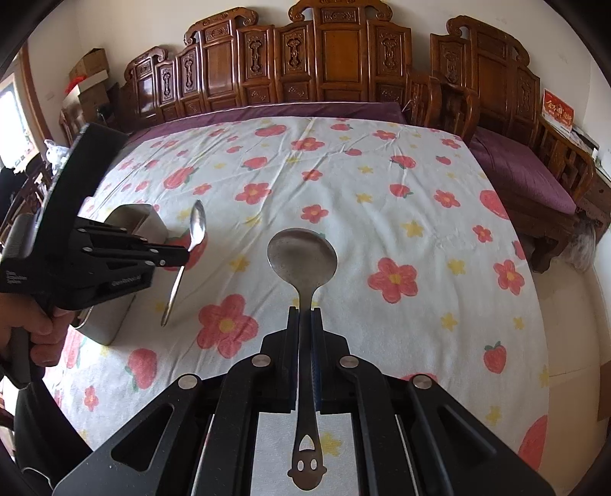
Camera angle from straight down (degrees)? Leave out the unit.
40
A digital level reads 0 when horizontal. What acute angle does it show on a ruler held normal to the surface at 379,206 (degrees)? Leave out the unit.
90
